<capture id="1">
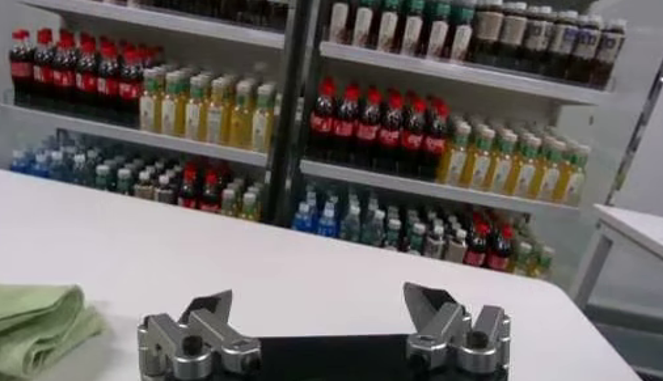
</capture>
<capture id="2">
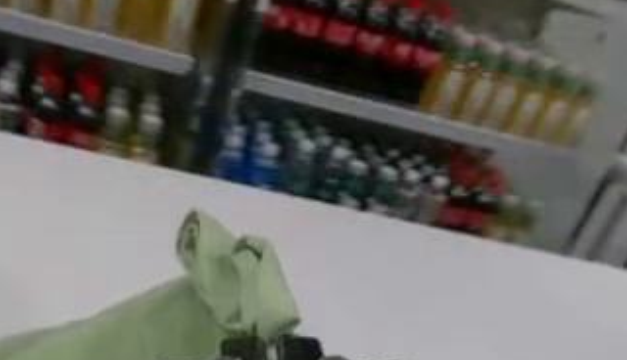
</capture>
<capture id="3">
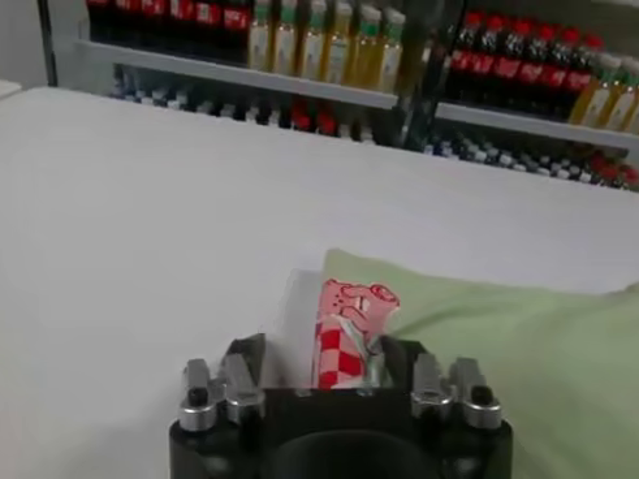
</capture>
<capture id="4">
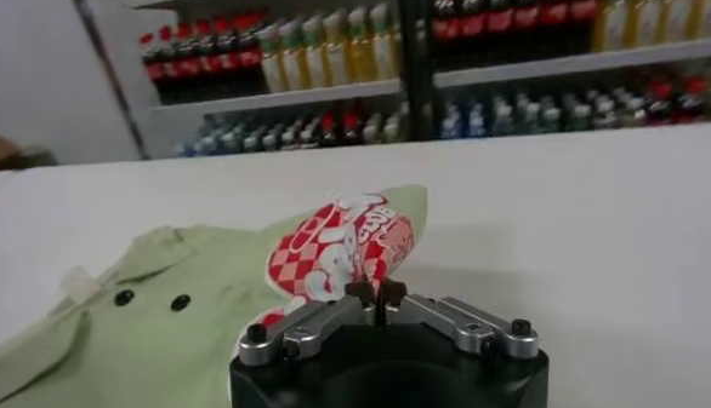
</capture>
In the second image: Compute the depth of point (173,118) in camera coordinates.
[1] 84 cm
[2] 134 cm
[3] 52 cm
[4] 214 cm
[2]
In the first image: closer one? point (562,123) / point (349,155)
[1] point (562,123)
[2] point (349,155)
[2]
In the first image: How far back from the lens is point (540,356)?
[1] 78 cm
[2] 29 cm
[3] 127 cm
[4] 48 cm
[4]
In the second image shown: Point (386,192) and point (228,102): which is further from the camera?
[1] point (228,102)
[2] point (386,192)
[2]
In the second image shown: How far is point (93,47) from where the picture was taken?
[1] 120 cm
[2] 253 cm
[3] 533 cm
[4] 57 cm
[1]
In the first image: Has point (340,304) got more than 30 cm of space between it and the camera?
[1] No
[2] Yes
[2]
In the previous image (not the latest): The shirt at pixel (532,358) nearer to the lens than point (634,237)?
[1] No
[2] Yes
[2]
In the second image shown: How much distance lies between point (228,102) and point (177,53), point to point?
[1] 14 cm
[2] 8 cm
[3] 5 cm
[1]
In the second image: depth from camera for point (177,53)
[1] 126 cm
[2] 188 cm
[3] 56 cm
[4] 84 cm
[1]
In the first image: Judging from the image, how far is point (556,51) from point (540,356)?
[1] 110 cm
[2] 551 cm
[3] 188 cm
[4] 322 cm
[1]
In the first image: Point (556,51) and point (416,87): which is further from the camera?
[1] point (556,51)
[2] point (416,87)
[2]
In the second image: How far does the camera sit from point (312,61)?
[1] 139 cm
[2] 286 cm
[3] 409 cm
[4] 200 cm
[1]
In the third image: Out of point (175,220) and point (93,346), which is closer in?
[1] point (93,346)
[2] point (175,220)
[1]
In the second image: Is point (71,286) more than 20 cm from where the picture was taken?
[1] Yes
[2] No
[1]
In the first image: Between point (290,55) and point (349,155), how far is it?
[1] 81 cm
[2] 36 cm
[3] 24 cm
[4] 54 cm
[2]
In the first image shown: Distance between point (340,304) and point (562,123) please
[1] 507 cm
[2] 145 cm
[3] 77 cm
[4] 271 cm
[2]
